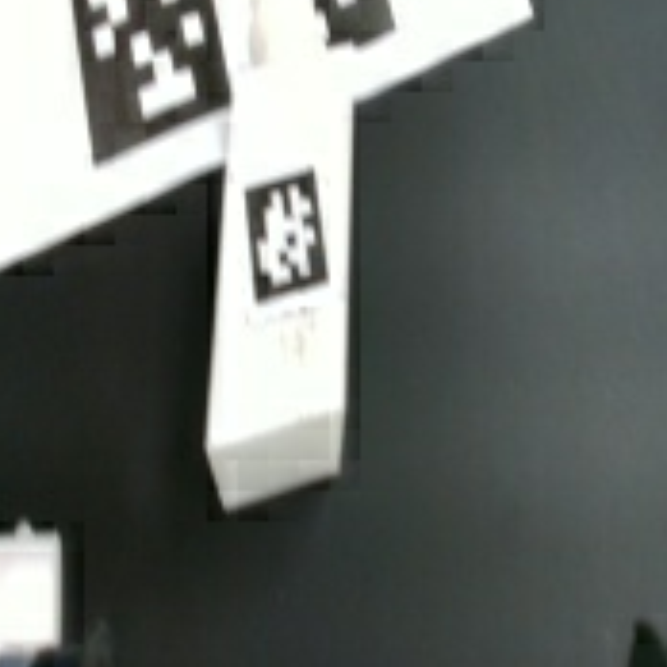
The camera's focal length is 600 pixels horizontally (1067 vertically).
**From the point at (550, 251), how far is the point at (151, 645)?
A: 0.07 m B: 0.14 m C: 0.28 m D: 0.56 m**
B

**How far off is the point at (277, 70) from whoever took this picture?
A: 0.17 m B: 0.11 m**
A

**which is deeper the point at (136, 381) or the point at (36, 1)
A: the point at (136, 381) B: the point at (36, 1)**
B

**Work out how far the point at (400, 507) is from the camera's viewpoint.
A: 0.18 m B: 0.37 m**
A

